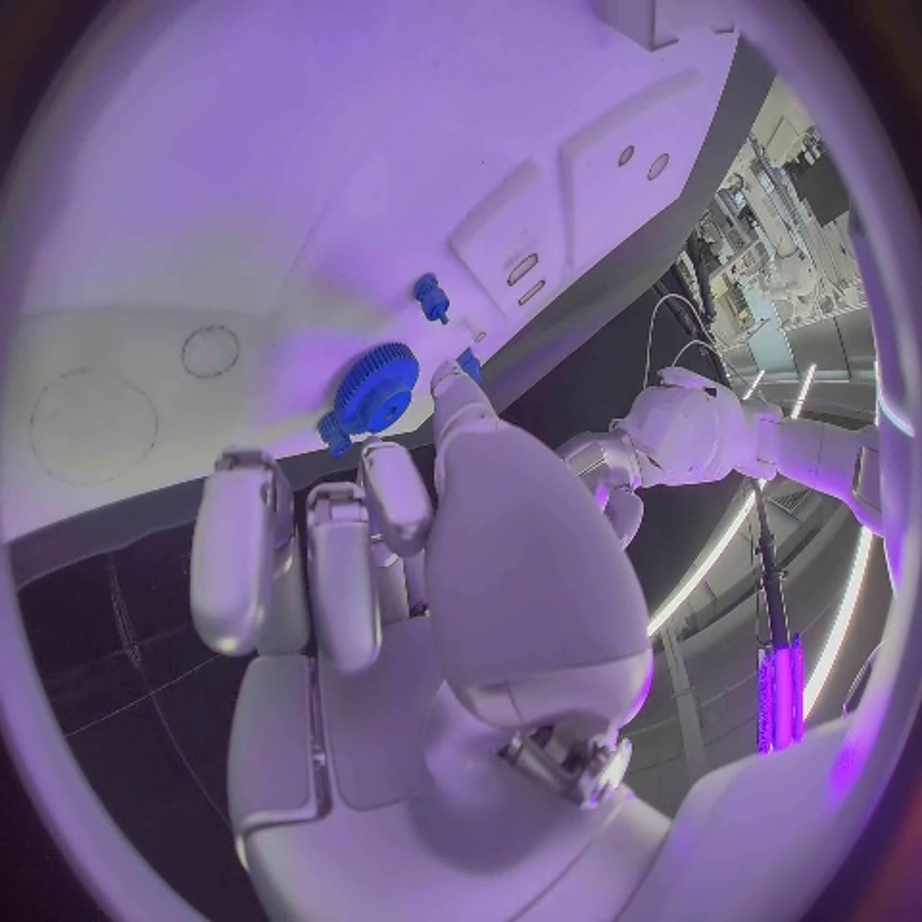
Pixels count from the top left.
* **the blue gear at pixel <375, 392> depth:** 148 mm
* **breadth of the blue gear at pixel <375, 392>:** 56 mm
